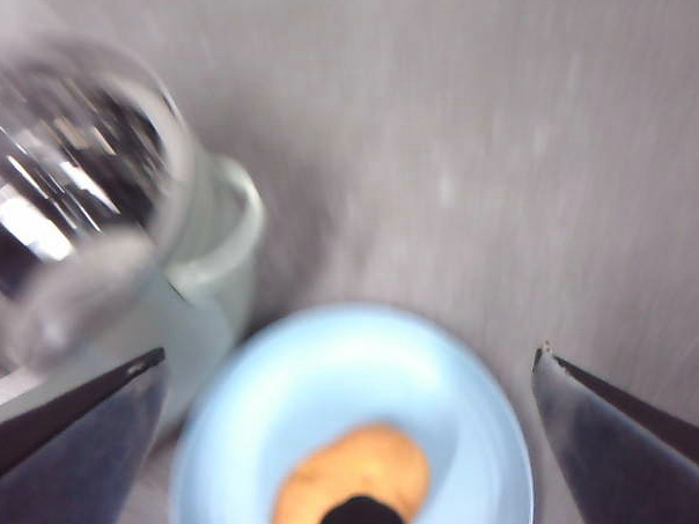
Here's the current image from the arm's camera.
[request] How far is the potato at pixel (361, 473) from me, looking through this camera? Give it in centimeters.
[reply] 25.5 cm
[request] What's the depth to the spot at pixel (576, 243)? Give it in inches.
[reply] 14.5 in
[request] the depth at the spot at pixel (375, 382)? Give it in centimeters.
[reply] 33.2 cm
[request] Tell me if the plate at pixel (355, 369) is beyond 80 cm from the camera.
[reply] No
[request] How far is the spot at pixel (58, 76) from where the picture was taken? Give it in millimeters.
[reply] 315 mm
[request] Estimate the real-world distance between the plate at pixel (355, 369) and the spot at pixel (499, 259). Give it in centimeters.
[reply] 12.9 cm
